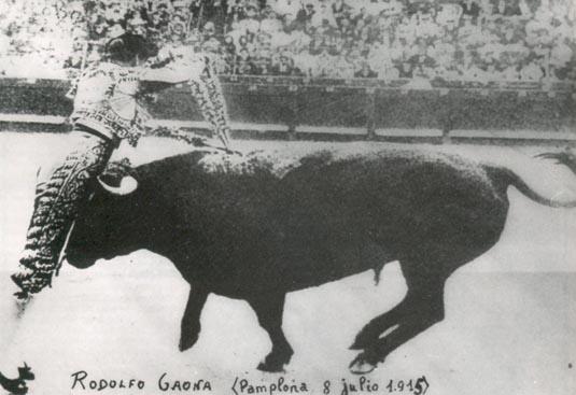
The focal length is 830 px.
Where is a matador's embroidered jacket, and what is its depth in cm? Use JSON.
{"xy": [110, 101], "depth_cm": 455.9}
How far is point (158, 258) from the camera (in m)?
4.537
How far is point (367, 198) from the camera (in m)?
4.597
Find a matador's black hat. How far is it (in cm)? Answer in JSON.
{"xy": [130, 47], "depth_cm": 459.2}
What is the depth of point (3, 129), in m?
4.544
